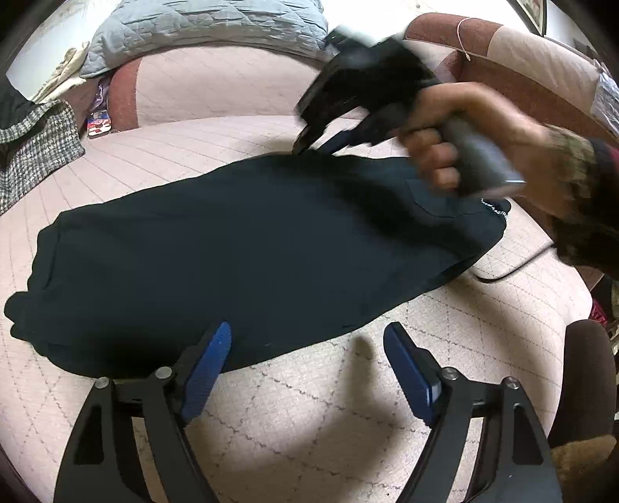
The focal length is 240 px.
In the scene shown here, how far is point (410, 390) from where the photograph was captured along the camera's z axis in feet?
0.25

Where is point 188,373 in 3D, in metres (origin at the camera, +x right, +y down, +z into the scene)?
(-0.041, 0.039, 0.069)

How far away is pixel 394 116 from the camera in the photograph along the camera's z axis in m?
0.15

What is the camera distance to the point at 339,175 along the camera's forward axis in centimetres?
24.2

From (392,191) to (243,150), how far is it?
0.19 meters

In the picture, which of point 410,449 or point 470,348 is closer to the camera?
point 410,449

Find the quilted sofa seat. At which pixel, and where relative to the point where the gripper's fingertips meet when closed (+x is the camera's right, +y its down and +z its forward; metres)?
[310,426], offset (0.001, 0.043, -0.038)

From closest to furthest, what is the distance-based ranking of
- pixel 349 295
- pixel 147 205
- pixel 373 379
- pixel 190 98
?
pixel 373 379
pixel 349 295
pixel 147 205
pixel 190 98

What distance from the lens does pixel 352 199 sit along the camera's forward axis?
8.39 inches

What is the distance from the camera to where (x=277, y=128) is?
36.4 cm

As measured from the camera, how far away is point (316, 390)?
0.346ft

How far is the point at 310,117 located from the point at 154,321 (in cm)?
20.4

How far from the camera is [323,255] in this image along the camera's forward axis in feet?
0.53

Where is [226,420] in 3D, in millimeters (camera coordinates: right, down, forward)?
(-37, 74, 87)

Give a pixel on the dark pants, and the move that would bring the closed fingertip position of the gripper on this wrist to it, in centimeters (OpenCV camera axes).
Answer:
(240, 252), offset (-4.3, -4.0, 1.9)

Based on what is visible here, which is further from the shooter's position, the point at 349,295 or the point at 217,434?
the point at 349,295

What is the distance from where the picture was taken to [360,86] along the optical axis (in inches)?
5.40

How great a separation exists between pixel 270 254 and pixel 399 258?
0.314 feet

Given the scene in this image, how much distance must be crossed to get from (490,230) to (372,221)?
173mm
